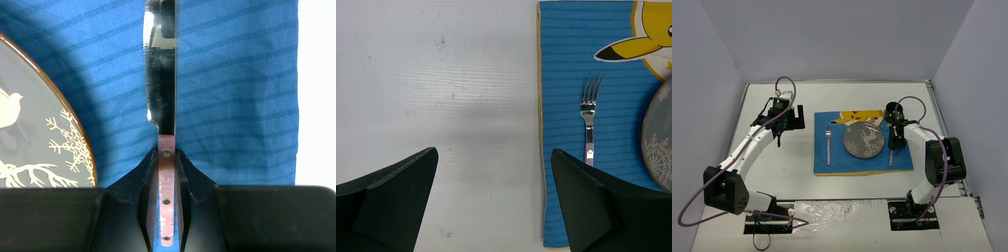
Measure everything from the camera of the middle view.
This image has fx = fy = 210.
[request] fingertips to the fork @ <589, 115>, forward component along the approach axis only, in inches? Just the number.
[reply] 4.9
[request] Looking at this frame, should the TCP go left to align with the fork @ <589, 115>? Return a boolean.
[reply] false
